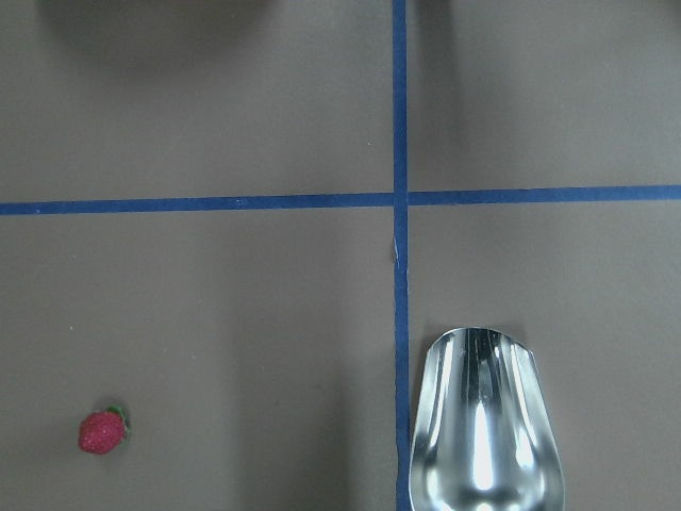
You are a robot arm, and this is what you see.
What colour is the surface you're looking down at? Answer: Grey
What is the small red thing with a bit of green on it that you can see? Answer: It looks like a strawberry.
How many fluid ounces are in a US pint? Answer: 16 fluid ounces
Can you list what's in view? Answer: A strawberry, a shiny curved metal object, crossing blue lines
Estimate depth: the strawberry at column 103, row 432. (in metres) Round it. Answer: 0.36
distance the strawberry at column 103, row 432 and the spot at pixel column 362, row 49
(in metres) Round it. Answer: 0.34
What's the range from the camera to the spot at pixel column 233, row 405? (in metres) Round it. Answer: 0.37
Give me the range from the camera to the spot at pixel column 601, row 168. (in metres) Round it. Answer: 0.35
